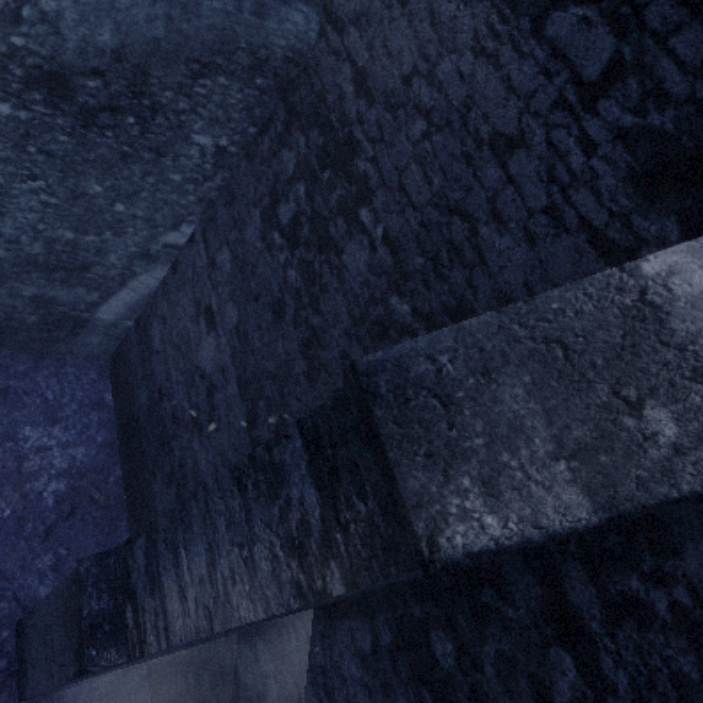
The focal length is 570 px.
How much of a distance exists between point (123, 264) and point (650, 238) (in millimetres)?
4474

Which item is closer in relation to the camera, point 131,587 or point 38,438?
point 131,587

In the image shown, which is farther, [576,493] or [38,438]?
[38,438]

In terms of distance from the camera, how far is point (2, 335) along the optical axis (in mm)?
5633

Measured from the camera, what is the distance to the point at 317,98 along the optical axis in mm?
3806

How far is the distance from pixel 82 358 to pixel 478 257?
520cm

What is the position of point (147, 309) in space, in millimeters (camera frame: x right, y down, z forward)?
(-2186, -457, 5788)

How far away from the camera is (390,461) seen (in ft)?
5.85

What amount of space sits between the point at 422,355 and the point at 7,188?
12.8 ft

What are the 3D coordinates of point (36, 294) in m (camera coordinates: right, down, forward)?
(-3.14, -0.56, 5.24)

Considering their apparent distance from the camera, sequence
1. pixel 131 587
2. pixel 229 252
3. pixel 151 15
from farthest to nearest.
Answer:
pixel 229 252 → pixel 151 15 → pixel 131 587

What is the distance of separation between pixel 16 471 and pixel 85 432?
82cm

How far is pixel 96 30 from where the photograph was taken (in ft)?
11.0

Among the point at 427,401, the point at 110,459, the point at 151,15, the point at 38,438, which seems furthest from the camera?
the point at 110,459

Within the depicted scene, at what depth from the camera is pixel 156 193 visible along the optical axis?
15.0ft

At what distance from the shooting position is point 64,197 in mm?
4334

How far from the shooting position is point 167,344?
5.38 meters

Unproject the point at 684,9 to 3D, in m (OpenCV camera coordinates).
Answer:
(1.23, -1.29, 2.22)

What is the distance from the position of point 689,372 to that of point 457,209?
4.80 ft

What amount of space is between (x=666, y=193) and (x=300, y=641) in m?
3.20

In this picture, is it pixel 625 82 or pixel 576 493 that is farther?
pixel 625 82

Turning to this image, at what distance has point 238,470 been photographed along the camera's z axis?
251cm

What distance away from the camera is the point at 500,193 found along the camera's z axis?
2.76 m
